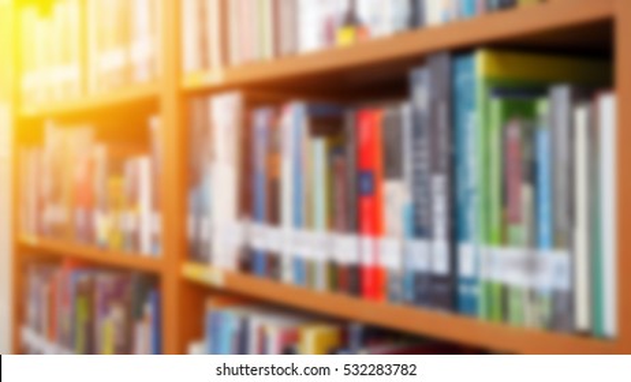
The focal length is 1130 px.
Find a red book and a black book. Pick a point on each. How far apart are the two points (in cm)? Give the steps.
Red book: at (369, 201), depth ≈ 140.1 cm
Black book: at (441, 182), depth ≈ 128.2 cm
Difference across the image ≈ 8.0 cm
Depth difference = 140.1 - 128.2 = 11.9 cm
Straight-line distance = sqrt(difference across the image^2 + depth difference^2) = sqrt(8.0^2 + 11.9^2) = 14.3 cm
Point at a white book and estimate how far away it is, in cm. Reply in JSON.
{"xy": [608, 210], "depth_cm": 113.0}
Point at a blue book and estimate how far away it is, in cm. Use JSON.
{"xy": [466, 182], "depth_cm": 126.3}
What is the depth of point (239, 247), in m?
1.618
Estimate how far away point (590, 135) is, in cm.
114.2
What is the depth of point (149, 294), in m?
1.968
